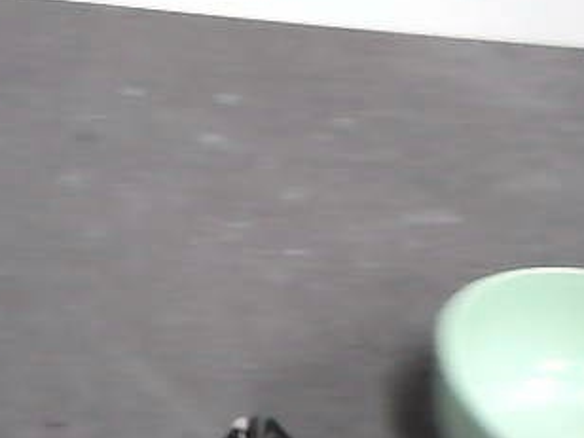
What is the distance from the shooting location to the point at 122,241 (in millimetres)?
417

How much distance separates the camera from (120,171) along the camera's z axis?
0.483 m

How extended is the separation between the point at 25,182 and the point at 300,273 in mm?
157

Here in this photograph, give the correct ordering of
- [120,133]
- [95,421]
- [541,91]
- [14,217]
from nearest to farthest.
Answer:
1. [95,421]
2. [14,217]
3. [120,133]
4. [541,91]

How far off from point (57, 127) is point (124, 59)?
14.2 centimetres

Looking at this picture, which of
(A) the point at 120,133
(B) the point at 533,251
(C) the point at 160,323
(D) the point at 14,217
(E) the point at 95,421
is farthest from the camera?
(A) the point at 120,133

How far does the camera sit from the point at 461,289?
43.0 centimetres

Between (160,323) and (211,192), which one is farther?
(211,192)

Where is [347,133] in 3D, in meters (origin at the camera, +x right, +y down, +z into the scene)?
(0.037, -0.057, 0.586)

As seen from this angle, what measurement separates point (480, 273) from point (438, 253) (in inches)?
1.00

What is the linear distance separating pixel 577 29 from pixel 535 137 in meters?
0.271

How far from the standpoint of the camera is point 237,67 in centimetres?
67.0

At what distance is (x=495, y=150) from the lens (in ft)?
1.964

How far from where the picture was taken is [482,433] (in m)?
0.255

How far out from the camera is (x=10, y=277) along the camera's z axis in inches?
14.76

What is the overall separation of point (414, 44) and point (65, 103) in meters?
0.361

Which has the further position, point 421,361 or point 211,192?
point 211,192

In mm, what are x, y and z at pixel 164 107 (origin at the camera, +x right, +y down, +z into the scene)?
(-85, -74, 577)

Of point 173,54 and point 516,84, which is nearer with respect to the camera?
point 173,54

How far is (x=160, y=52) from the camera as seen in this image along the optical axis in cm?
67.4

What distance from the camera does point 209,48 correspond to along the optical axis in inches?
27.64

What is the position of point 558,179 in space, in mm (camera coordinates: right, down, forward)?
(173, -25, 571)

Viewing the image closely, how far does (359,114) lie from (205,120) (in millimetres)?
118
